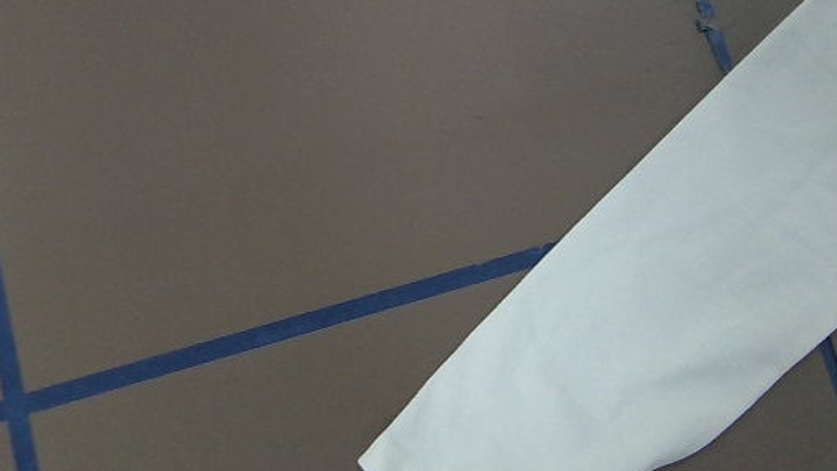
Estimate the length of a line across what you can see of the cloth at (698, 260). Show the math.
True span ≈ 12.9 cm
Edges: (620, 181), (796, 360)
Span in the image = sqrt((796 - 620)^2 + (360 - 181)^2) = 251 px
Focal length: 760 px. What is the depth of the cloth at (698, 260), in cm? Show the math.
Depth = focal length * true span / span in the image = 760 * 12.9 / 251 = 39.1 cm
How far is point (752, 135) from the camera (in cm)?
41.9
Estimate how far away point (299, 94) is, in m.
0.40
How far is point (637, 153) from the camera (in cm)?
41.4
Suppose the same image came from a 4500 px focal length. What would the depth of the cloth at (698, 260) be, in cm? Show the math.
Depth = focal length * true span / span in the image = 4500 * 12.9 / 251 = 231.3 cm
